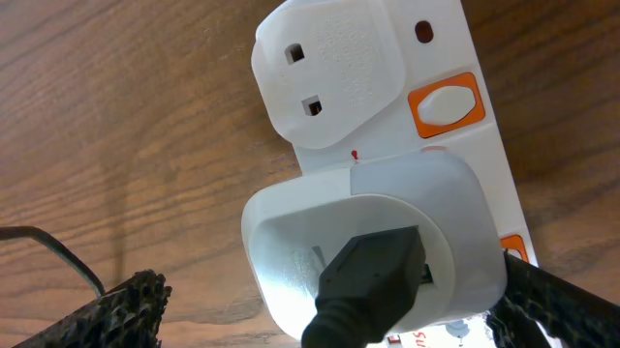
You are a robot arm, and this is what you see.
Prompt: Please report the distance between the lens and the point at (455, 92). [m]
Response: 0.097 m.

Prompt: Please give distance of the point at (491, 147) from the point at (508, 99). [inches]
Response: 1.1 in.

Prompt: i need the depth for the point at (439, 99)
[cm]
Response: 9.7 cm.

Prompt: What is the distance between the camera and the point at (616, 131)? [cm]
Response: 10.6 cm.

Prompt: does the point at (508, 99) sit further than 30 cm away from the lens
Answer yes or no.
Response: No.

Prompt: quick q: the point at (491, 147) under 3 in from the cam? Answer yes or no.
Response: No.

